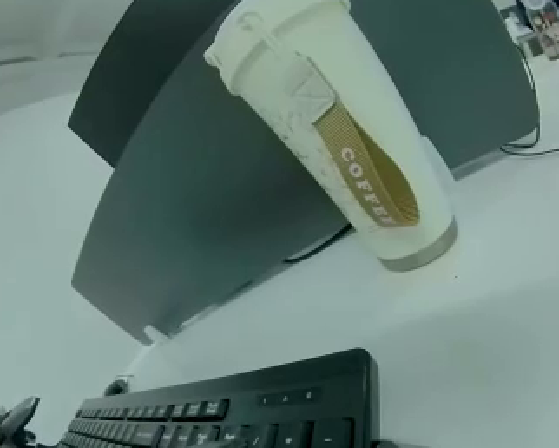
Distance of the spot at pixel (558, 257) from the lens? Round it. 10 cm.
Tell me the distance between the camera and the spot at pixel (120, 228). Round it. 39 cm.
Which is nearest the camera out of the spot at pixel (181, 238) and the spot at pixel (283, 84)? The spot at pixel (283, 84).
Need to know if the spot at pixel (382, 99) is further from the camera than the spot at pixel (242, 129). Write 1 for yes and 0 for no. 0
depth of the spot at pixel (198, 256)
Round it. 38 cm.
